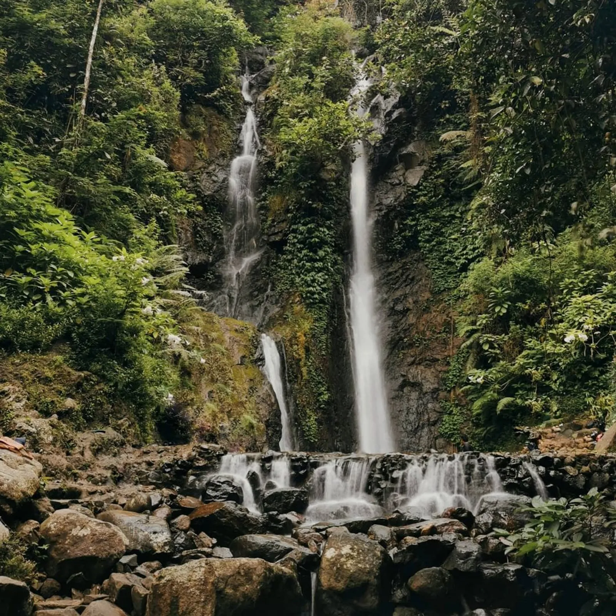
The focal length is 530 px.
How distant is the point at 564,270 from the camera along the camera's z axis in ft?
43.5

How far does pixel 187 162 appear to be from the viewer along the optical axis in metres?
18.2

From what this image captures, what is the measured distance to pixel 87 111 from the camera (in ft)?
46.4

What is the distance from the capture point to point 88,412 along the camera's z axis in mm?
8336

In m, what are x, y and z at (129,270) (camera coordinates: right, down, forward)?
(-3.06, -0.64, 9.00)

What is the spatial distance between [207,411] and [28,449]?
4.72 meters

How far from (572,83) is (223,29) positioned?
17887 mm

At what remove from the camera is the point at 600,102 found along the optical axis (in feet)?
15.9

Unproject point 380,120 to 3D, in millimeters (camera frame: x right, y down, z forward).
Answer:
(2800, -7204, 20203)

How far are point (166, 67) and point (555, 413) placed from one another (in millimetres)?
17467

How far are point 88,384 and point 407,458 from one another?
17.4 feet

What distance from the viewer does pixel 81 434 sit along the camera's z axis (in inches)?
313

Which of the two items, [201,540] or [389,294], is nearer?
[201,540]

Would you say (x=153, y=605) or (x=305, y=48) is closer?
(x=153, y=605)

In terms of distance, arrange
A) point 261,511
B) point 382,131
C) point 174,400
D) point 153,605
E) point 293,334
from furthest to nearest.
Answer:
point 382,131 → point 293,334 → point 174,400 → point 261,511 → point 153,605

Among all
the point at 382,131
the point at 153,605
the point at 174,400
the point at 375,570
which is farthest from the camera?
the point at 382,131

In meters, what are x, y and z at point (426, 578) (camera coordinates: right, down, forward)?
(1.23, 2.81, 5.47)

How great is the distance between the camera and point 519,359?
1275 centimetres

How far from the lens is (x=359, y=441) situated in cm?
1484

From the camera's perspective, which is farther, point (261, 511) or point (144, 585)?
point (261, 511)

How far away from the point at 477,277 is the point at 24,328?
36.6ft

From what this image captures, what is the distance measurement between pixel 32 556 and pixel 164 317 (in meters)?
5.80

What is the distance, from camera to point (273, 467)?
28.5 feet
